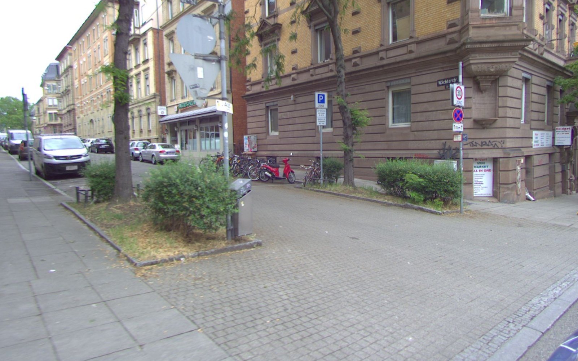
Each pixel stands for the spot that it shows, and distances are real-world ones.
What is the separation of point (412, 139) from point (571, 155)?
10281 mm

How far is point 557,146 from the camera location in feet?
56.2

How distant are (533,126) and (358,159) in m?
7.36

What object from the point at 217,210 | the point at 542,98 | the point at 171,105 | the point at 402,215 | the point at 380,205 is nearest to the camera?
the point at 217,210

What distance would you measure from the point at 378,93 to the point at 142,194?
12700mm

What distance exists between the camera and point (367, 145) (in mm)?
16868

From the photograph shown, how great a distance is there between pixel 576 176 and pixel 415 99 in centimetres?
1125

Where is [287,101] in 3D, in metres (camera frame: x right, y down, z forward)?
(-0.08, -4.49, 20.87)

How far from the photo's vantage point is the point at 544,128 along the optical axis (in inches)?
628

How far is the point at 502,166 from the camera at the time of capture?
1337cm

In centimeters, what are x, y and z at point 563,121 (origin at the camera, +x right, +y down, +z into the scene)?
(1444, -297, 1893)

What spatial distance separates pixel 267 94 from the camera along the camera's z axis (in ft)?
72.7

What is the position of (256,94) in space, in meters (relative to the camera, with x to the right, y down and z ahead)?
(-2.10, -5.34, 22.77)

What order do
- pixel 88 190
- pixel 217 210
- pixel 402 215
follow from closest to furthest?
pixel 217 210 → pixel 88 190 → pixel 402 215

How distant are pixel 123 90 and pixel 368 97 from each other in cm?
1156

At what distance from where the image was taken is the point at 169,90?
1316 inches

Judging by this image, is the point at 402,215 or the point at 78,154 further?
the point at 78,154

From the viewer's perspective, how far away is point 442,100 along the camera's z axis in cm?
1396

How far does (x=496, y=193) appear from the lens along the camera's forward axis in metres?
13.8

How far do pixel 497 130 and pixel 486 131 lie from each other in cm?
38

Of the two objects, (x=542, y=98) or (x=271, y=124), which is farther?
(x=271, y=124)

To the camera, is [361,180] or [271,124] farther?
[271,124]

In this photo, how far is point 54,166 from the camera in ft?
50.7
